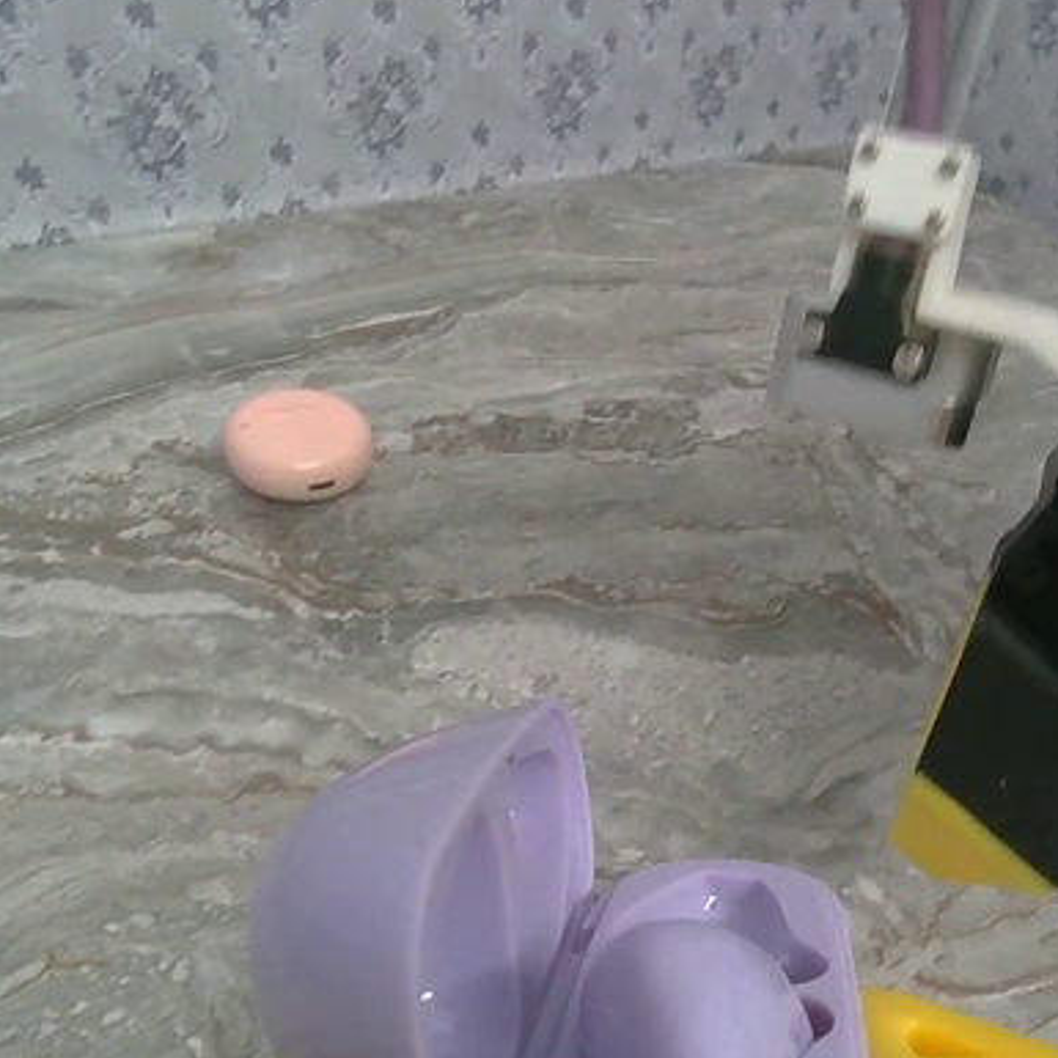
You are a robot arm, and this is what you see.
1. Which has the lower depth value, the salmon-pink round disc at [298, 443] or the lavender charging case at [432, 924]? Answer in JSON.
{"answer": "lavender charging case"}
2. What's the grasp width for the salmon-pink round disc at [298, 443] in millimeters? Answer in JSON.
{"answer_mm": 47}
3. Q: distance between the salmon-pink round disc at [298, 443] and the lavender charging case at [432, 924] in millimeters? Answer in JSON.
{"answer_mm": 335}
